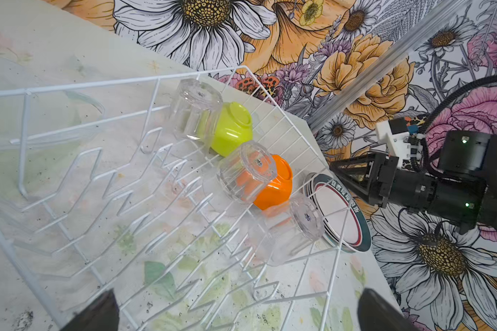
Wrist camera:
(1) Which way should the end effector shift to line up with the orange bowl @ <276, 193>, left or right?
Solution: right
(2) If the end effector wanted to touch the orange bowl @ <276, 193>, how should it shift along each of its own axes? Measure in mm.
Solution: 65mm to the right, 131mm down, 282mm forward
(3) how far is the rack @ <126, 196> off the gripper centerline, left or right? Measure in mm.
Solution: 145mm to the left
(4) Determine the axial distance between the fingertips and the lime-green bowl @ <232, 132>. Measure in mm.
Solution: about 344mm
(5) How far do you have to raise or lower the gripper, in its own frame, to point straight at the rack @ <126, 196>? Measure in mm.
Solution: 88mm down
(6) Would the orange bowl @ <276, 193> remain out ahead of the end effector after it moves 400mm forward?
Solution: no
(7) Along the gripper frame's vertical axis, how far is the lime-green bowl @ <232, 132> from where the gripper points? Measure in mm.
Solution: 54mm down
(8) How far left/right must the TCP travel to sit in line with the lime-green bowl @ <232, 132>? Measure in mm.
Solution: 7mm to the left
